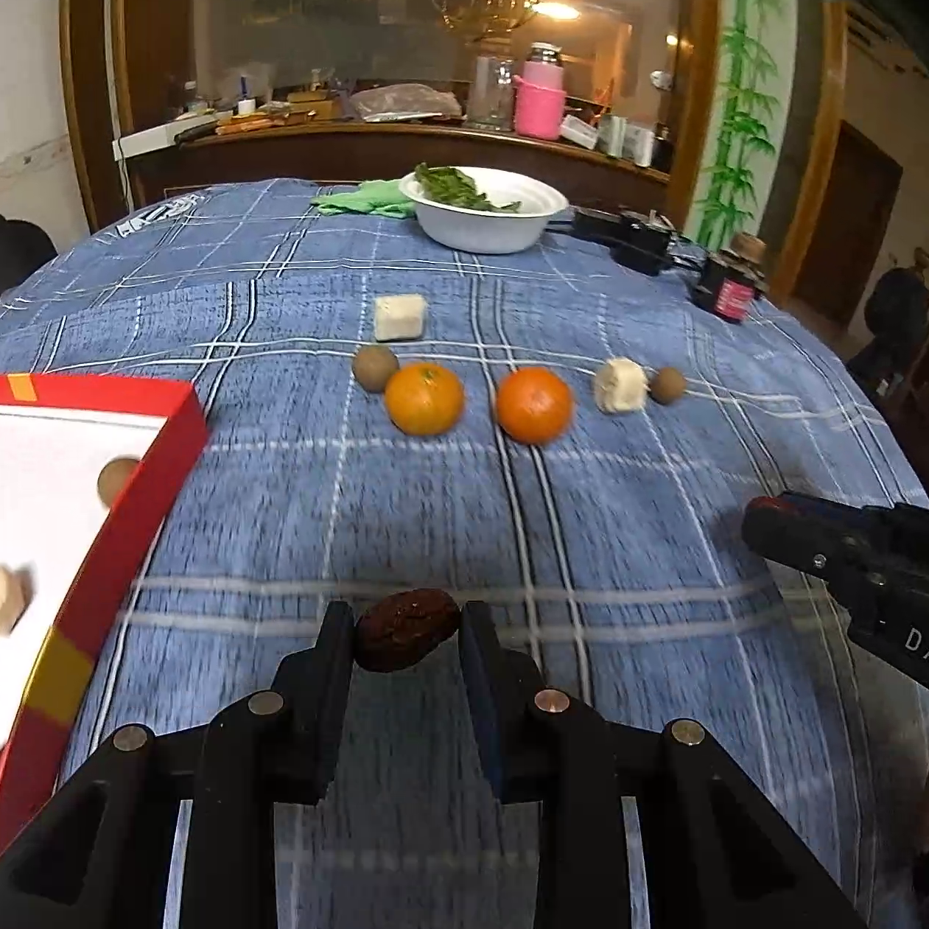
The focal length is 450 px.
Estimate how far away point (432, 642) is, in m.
0.115
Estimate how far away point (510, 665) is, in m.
0.091
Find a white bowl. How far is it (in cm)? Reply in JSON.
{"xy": [482, 232], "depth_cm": 31.8}
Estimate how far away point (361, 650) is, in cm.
11.3
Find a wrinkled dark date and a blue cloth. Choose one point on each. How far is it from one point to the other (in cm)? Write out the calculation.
Wrinkled dark date: at (408, 624), depth ≈ 11.4 cm
Blue cloth: at (605, 551), depth ≈ 16.1 cm
Gap across the image ≈ 7.8 cm
Depth gap = 16.1 − 11.4 = 4.7 cm
Distance = √(gap across the image² + depth gap²) = √(7.8² + 4.7²) = 9.1 cm
